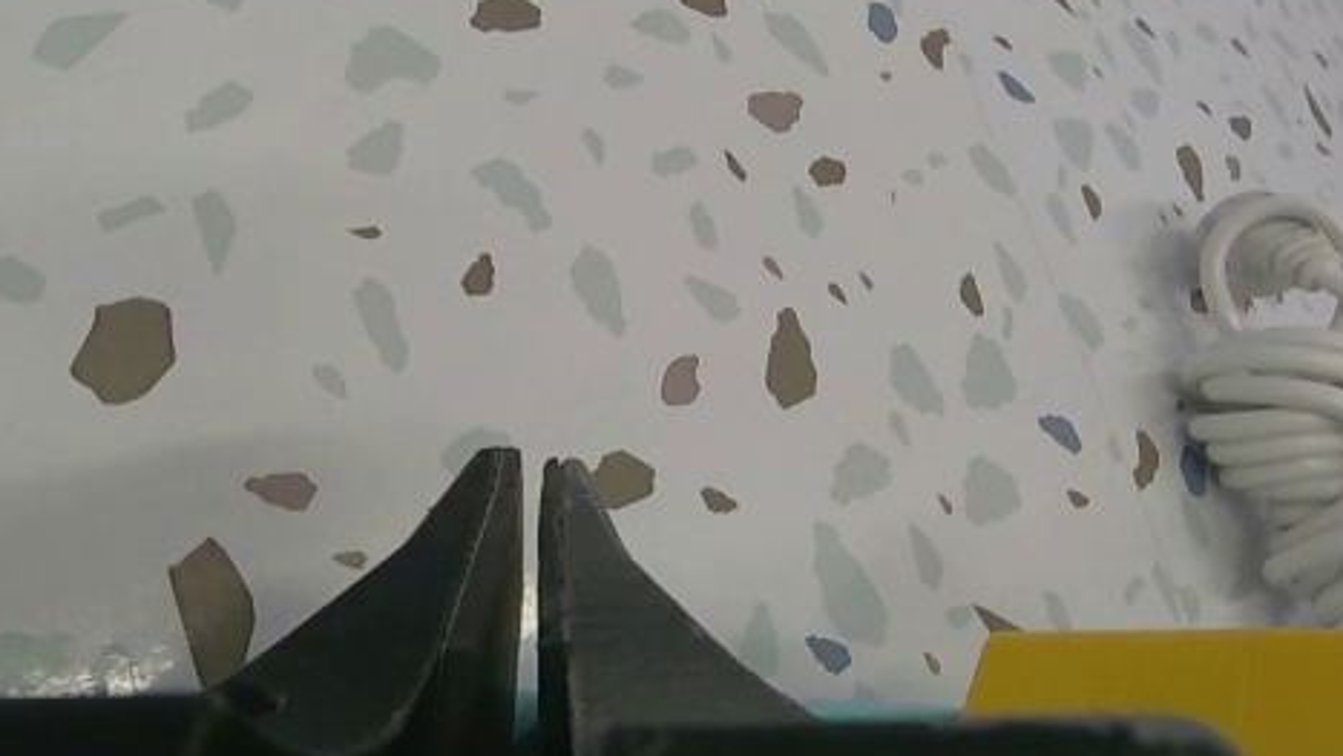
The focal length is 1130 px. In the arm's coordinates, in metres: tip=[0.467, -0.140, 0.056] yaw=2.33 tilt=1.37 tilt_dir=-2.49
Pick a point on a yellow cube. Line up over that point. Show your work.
Yellow cube: pixel (1332, 717)
Spot straight below the gripper: (399, 562)
Offset right in the picture ≈ 0.099 m
Offset up in the picture ≈ -0.029 m
Picture right, in the arm's axes = (cos(yaw), sin(yaw)) = (cos(2.33), sin(2.33)) = (-0.688, 0.725)
Picture up, in the arm's axes = (-sin(yaw), cos(yaw)) = (-0.725, -0.688)
Move = offset right × picture right + offset up × picture up = 0.099 × (-0.688, 0.725) + (-0.029) × (-0.725, -0.688) = (-0.047, 0.092) m
New position = tip + move = (0.467, -0.140) + (-0.047, 0.092) = (0.420, -0.048) m
Distance to move = √((-0.047)² + 0.092²) = 0.103 m
Lined up before the move (within 0.02 m)? 0.103 ≥ 0.02, so no
